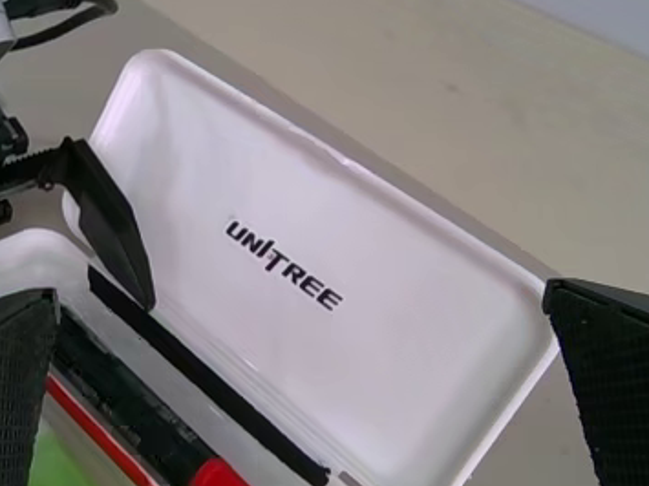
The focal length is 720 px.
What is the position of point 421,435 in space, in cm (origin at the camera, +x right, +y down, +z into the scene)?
(3.2, 6.4, 24.4)

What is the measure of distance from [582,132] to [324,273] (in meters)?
0.356

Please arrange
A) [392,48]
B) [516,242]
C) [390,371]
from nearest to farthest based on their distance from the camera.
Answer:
[390,371] < [516,242] < [392,48]

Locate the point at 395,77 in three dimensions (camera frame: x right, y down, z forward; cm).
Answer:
(5.4, -12.8, 56.6)

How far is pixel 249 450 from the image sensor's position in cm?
26.2

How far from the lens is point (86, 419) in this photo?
0.250 m

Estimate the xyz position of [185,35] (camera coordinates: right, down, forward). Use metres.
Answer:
(-0.108, -0.160, 0.548)

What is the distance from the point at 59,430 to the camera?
251 millimetres

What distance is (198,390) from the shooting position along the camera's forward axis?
0.276 meters

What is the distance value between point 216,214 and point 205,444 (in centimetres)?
8.9

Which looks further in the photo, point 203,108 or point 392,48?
point 392,48

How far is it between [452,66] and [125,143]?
1.228 ft

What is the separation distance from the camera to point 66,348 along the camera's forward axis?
264mm

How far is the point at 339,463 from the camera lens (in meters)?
0.254

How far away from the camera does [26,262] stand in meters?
0.300

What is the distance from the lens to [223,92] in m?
0.281

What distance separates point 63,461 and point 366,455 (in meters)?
0.104

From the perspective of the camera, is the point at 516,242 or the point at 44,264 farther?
the point at 516,242

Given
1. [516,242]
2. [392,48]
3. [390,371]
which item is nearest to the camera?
[390,371]

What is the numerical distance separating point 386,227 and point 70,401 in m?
0.131

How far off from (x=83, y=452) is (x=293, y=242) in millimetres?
107

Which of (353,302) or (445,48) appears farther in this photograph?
(445,48)

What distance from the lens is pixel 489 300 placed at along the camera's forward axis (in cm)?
23.4
